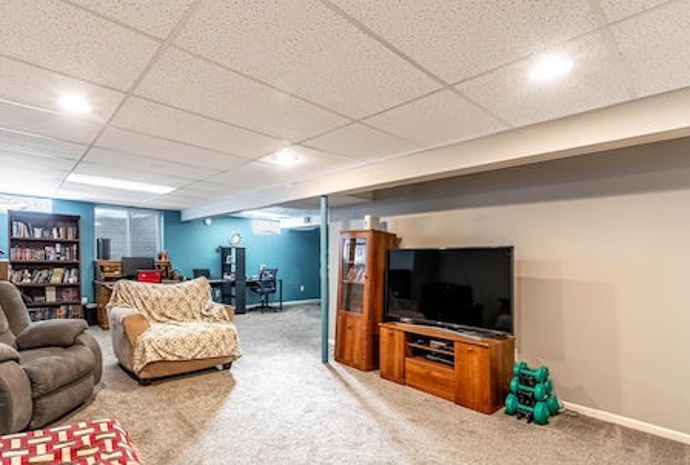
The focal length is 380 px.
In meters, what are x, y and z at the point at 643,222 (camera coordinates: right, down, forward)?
(2.12, -0.05, 3.01)

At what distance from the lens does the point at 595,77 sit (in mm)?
2115

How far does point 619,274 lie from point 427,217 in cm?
176

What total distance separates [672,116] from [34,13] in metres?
3.10

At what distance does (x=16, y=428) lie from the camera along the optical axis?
2055 mm

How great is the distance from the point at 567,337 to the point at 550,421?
0.69m

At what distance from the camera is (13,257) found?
201 inches

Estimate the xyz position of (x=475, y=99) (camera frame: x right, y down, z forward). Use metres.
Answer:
(0.72, -0.75, 2.32)

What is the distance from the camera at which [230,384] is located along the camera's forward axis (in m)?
3.47

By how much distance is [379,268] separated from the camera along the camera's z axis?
14.0 ft

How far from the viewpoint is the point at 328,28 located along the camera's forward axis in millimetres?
1547

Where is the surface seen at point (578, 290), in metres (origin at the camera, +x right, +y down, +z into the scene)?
(1.85, 0.49, 3.26)

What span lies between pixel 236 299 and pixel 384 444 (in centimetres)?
589

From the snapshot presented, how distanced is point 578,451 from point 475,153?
215 cm

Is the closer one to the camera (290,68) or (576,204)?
(290,68)

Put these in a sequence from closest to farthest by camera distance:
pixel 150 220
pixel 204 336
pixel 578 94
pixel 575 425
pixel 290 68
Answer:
pixel 290 68 < pixel 578 94 < pixel 575 425 < pixel 204 336 < pixel 150 220

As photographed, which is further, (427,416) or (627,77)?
(427,416)

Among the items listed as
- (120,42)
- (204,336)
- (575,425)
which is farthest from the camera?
(204,336)

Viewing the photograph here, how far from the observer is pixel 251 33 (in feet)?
5.08

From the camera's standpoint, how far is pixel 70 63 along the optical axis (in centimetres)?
170

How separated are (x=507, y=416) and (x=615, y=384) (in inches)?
32.4

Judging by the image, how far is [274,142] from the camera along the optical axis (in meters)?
3.02

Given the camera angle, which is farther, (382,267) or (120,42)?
(382,267)
